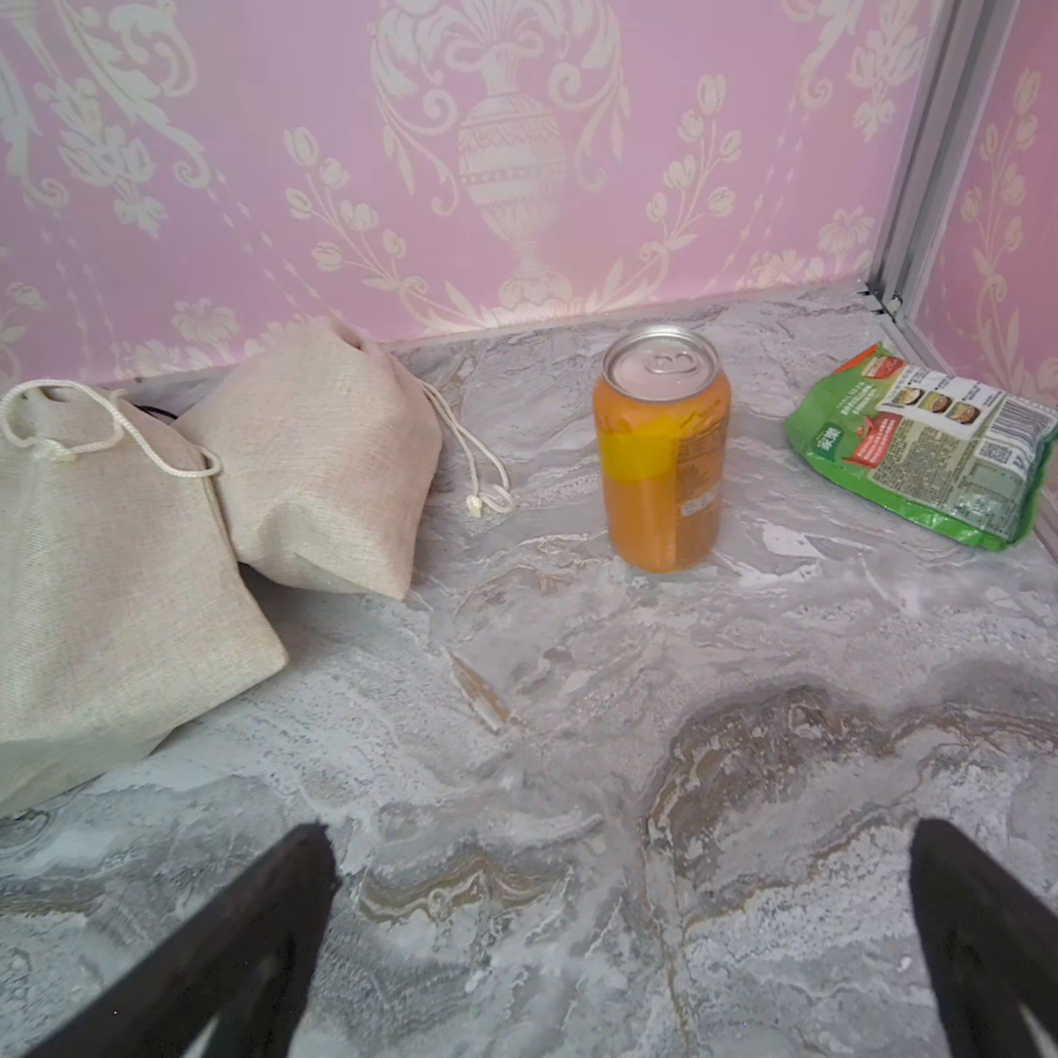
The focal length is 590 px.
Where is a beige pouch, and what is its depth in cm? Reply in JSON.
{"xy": [320, 428], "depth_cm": 33.5}
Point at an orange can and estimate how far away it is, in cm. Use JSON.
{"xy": [660, 394], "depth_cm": 25.5}
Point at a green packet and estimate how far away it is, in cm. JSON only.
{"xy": [931, 443], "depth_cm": 35.7}
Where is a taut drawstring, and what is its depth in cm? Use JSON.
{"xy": [49, 450], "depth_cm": 28.8}
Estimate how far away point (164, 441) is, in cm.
32.7
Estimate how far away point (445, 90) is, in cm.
40.9
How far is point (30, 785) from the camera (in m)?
0.259
